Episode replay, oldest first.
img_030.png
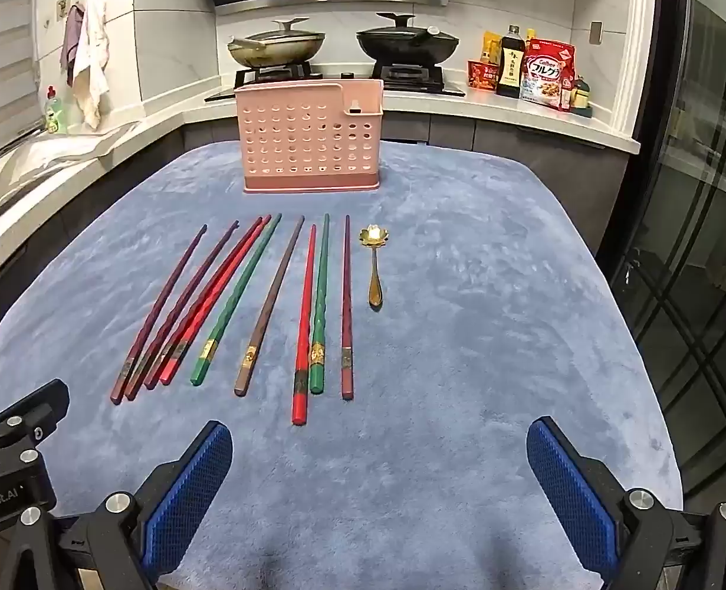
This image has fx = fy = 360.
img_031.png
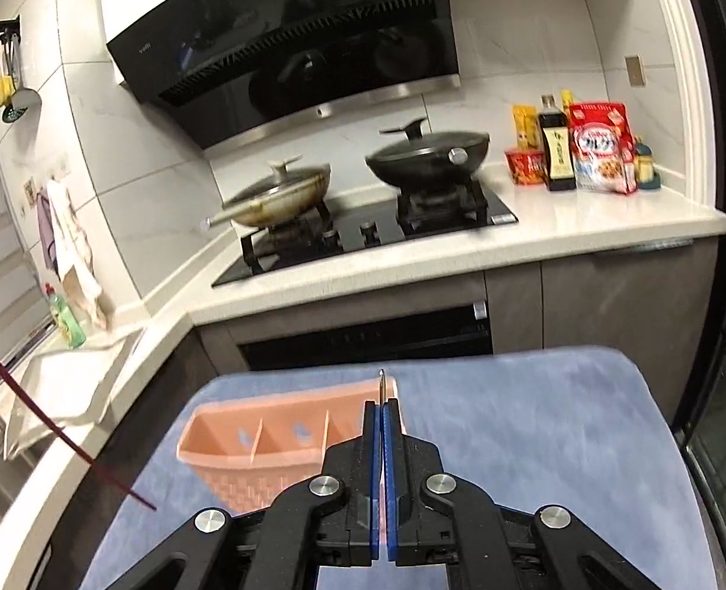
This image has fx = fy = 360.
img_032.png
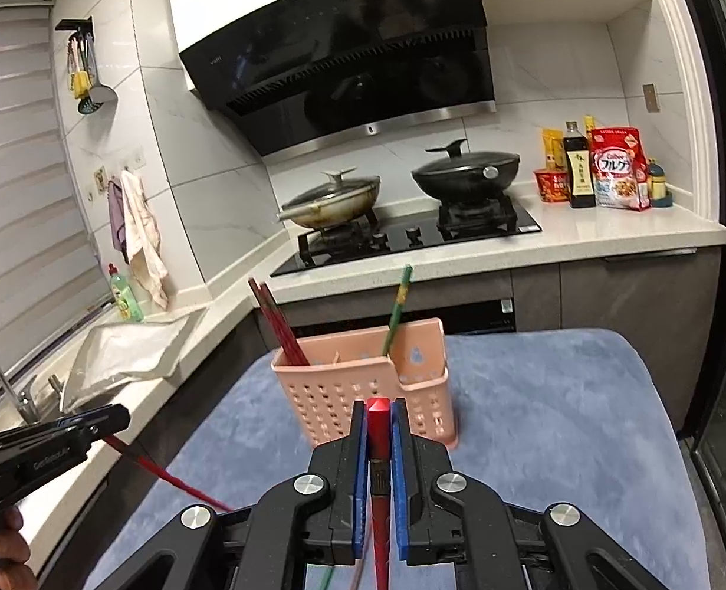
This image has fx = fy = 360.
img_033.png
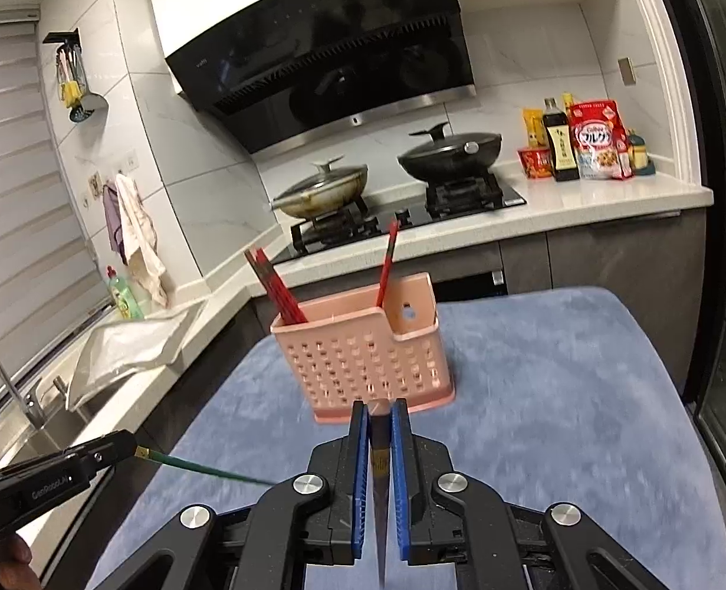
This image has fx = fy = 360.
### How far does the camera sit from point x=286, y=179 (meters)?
1.451 metres

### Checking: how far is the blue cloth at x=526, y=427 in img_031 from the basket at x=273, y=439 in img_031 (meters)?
0.269 metres

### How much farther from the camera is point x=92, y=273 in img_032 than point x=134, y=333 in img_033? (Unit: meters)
0.177 metres

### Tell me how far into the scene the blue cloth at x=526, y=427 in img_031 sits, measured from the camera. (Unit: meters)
0.357 metres

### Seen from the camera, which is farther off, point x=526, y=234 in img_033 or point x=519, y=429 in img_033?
Point x=526, y=234 in img_033

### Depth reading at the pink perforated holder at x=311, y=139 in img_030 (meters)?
0.432 metres

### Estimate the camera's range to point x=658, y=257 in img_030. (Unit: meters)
0.840 metres

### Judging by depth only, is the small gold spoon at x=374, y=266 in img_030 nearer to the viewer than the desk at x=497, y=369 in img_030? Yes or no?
No

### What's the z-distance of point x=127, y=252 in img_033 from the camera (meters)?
0.954 metres

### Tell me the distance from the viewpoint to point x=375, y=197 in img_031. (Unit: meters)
1.203 metres

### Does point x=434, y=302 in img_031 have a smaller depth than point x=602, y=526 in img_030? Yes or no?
No

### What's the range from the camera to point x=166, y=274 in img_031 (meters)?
0.949 metres

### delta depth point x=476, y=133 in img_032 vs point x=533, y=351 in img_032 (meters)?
0.675 metres

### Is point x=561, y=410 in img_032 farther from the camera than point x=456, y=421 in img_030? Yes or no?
Yes

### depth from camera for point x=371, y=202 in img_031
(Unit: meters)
1.207 metres

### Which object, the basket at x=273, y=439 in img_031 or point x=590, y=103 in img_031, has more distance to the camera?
Point x=590, y=103 in img_031

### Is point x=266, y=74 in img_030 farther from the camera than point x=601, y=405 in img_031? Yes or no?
Yes

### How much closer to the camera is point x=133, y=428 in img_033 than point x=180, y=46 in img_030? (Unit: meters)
0.396 metres

